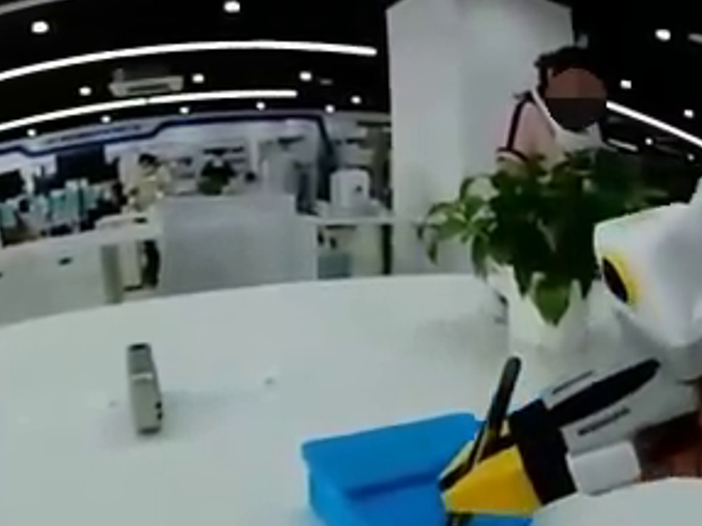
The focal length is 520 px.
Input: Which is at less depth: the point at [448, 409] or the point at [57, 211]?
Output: point at [448, 409]
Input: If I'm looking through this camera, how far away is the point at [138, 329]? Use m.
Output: 0.88
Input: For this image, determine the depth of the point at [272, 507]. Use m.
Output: 0.38
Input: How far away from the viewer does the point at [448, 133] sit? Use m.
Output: 3.35
